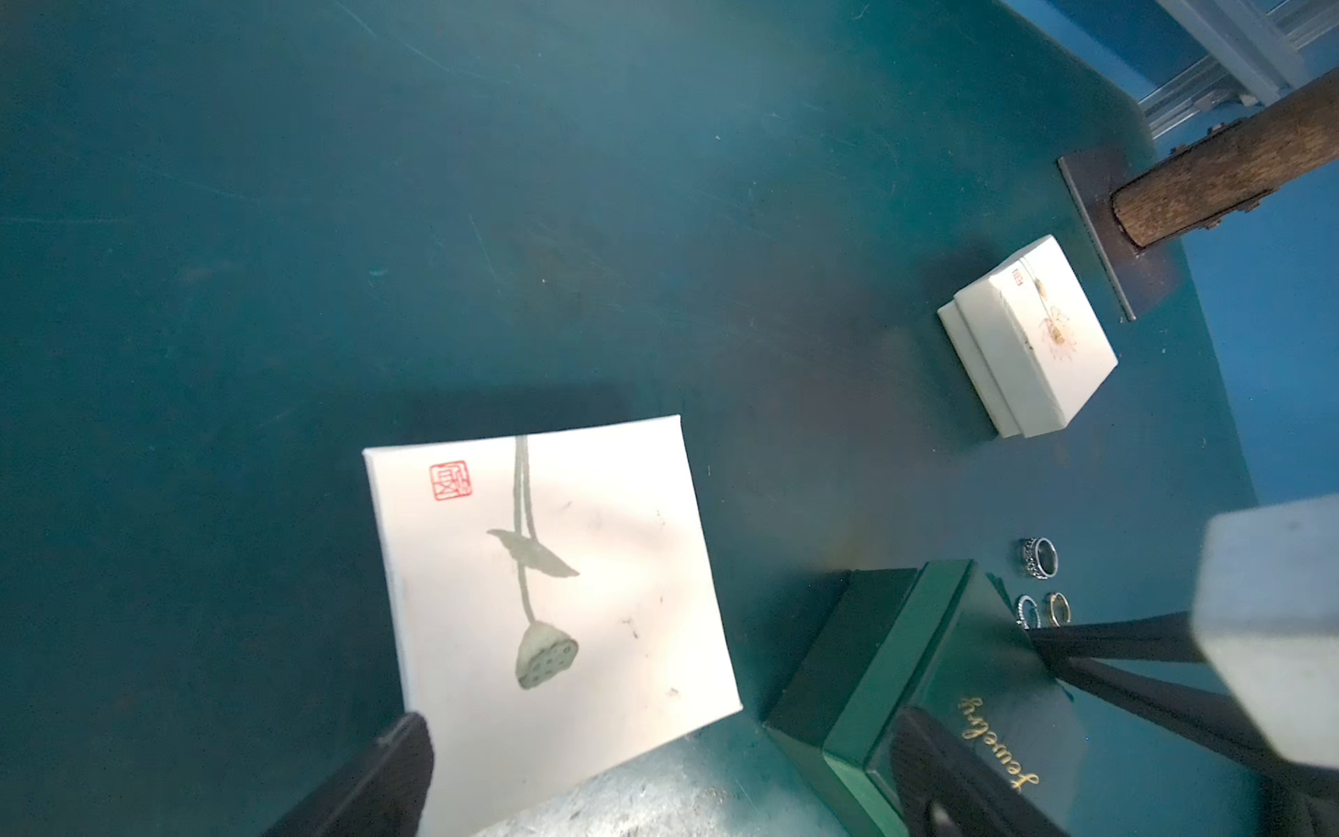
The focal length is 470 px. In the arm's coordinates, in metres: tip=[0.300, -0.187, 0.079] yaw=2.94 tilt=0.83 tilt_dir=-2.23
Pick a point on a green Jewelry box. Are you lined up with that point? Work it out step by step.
Green Jewelry box: pixel (923, 640)
Going straight down, the gripper lands at: (611, 677)
Error right in the image ≈ 0.107 m
Error up in the image ≈ 0.004 m
Image right, in the arm's axes = (cos(yaw), sin(yaw)) = (cos(2.94), sin(2.94)) = (-0.980, 0.200)
Image up, in the arm's axes = (-sin(yaw), cos(yaw)) = (-0.200, -0.980)
Move = error right · image right + error up · image up = 0.107 · (-0.980, 0.200) + 0.004 · (-0.200, -0.980) = (-0.106, 0.017) m
Target = tip + move = (0.300, -0.187) + (-0.106, 0.017) = (0.194, -0.170) m
Length of the move = √((-0.106)² + 0.017²) = 0.107 m
Lined up (within 0.02 m)? 0.107 ≥ 0.02, so no
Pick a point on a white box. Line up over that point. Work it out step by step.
White box: pixel (1020, 321)
Going straight down, the gripper lands at: (611, 677)
Error right in the image ≈ 0.220 m
Error up in the image ≈ 0.143 m
Image right, in the arm's axes = (cos(yaw), sin(yaw)) = (cos(2.94), sin(2.94)) = (-0.980, 0.200)
Image up, in the arm's axes = (-sin(yaw), cos(yaw)) = (-0.200, -0.980)
Move = error right · image right + error up · image up = 0.220 · (-0.980, 0.200) + 0.143 · (-0.200, -0.980) = (-0.244, -0.096) m
Target = tip + move = (0.300, -0.187) + (-0.244, -0.096) = (0.056, -0.283) m
Length of the move = √((-0.244)² + (-0.096)²) = 0.262 m
Lined up already (within 0.02 m)? 0.262 ≥ 0.02, so no
